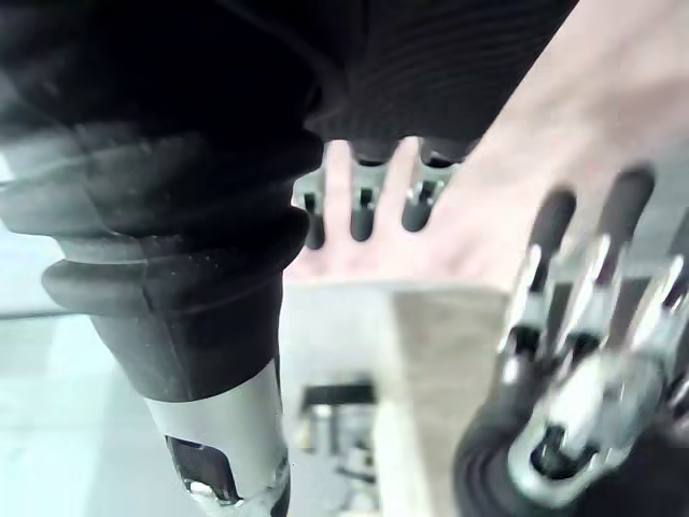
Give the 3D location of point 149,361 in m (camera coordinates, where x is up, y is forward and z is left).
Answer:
(-0.018, 0.066, 0.038)

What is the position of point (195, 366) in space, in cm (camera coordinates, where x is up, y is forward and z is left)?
(-2.0, 6.8, 2.9)

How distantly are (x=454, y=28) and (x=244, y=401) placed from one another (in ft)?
0.30

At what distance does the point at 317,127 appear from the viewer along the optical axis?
8.0cm

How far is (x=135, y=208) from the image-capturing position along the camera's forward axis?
4.8cm

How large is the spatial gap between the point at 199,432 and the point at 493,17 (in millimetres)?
112

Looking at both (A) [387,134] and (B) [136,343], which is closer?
(B) [136,343]

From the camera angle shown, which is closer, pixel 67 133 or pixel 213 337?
pixel 67 133

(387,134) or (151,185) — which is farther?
(387,134)

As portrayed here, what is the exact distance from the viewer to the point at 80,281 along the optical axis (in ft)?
0.19

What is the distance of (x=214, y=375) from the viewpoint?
0.07 meters

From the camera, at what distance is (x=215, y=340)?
66 millimetres

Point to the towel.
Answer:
[603,108]

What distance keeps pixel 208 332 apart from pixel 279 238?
23mm

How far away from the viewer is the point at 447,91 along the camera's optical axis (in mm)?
80

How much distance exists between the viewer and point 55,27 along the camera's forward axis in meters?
0.04

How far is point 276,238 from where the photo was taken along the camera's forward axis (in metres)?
0.07

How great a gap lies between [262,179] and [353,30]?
0.03 m
